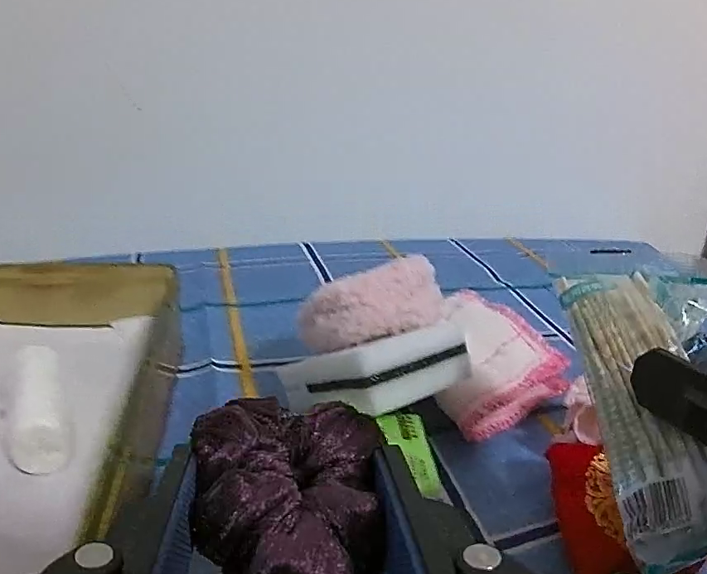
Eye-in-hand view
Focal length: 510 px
1. If you measured straight from the point at (643, 533) to the pink fluffy cloth at pixel (372, 304) with a ruler, what would you get? Reply in plain English.
~13.7 cm
2. Straight-line distance, the white sponge at pixel (380, 378) to the purple scrunchie at pixel (285, 502)? Reply in plain English.
About 11.2 cm, straight-line.
3. is the purple scrunchie at pixel (285, 502) nearer to camera compared to the red pouch at pixel (588, 519)
yes
4. How far does the red pouch at pixel (588, 519) sit from the white roll at pixel (39, 412)? Reply in plain English.
That's roughly 21.4 cm.
5. Relative to the pink fluffy cloth at pixel (372, 304), how far back does the point at (2, 38) sit? Reply in plain English.
The gap is 5.4 cm.
6. What's the spatial distance between the point at (86, 253) and the point at (678, 43)? Reply in plain English.
Straight line: 67.3 cm.
7. How far back from the lens is the white sponge at pixel (380, 378)? Reply in plain English.
19.7 cm, roughly.
8. Could you estimate how far the point at (535, 127) is from the camera? Reply in plain English.
I'd estimate 45.2 cm.
